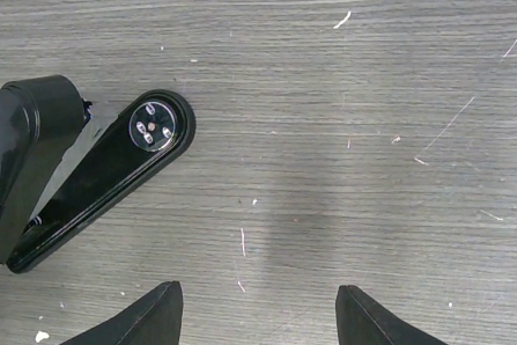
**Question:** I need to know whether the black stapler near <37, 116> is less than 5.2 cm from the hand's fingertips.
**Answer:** no

